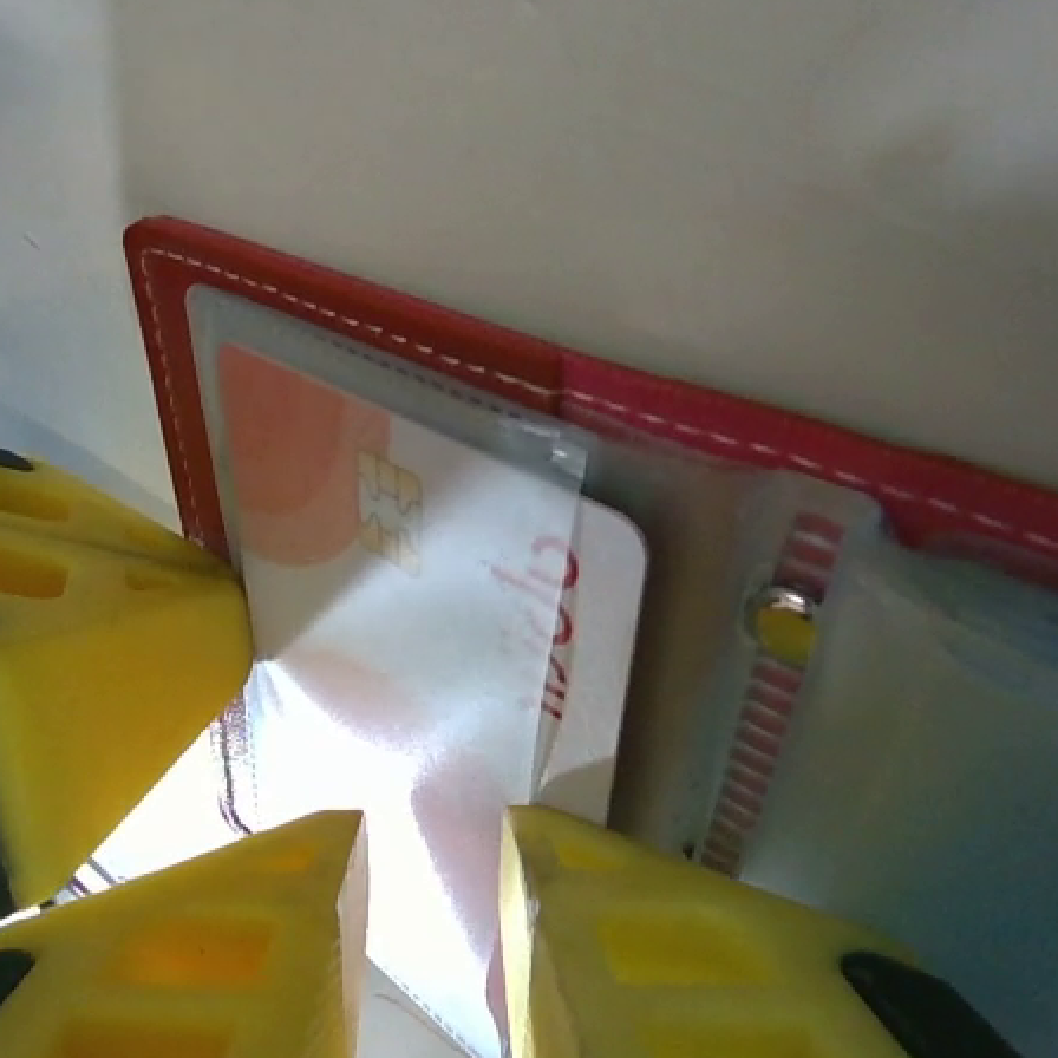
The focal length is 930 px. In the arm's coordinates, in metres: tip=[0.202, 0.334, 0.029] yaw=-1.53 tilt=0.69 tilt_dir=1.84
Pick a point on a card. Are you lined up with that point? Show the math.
Card: at (452, 593)
Going straight down, the gripper lands at: (484, 802)
Error right in the picture ≈ -0.006 m
Error up in the picture ≈ 0.025 m
Picture right, in the arm's axes = (cos(yaw), sin(yaw)) = (cos(-1.53), sin(-1.53)) = (0.041, -0.999)
Picture up, in the arm's axes = (-sin(yaw), cos(yaw)) = (0.999, 0.041)
Move = error right × picture right + error up × picture up = -0.006 × (0.041, -0.999) + 0.025 × (0.999, 0.041) = (0.025, 0.007) m
New position = tip + move = (0.202, 0.334) + (0.025, 0.007) = (0.227, 0.341) m
Length of the move = √(0.025² + 0.007²) = 0.026 m
Lined up (within 0.02 m)? 0.026 ≥ 0.02, so no
